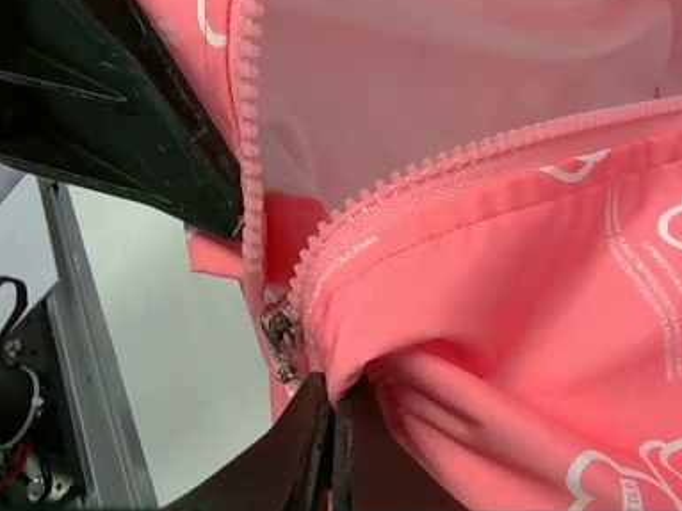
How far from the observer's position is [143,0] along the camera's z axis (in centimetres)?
16.0

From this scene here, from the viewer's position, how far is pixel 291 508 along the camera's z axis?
78 mm

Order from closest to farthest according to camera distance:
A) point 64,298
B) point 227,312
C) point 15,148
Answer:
1. point 15,148
2. point 227,312
3. point 64,298

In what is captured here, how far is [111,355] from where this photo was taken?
54.5 cm

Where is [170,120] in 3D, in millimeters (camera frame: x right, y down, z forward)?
(-37, -29, 155)

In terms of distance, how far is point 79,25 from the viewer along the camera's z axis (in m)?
0.161

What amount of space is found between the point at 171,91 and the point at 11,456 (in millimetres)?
494

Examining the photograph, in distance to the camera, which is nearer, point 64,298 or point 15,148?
point 15,148

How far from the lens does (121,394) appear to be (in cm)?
51.7

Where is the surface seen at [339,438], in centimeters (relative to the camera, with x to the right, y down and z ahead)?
(0.0, 2.8, 10.4)

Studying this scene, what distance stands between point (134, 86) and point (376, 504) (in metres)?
0.114

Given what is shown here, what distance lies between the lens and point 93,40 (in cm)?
15.9

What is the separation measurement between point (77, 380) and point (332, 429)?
496mm

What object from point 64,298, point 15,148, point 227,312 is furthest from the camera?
point 64,298

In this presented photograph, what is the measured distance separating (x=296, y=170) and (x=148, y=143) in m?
0.034

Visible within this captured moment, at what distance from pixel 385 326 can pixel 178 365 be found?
0.384 m

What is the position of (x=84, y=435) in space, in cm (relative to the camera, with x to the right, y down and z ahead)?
(-19.2, 13.5, 51.8)

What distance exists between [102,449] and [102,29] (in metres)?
0.416

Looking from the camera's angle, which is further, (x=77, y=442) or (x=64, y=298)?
(x=64, y=298)

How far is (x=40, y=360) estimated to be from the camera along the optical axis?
0.590 meters

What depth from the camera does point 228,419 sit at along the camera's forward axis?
439 mm

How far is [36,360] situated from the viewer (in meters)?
0.593
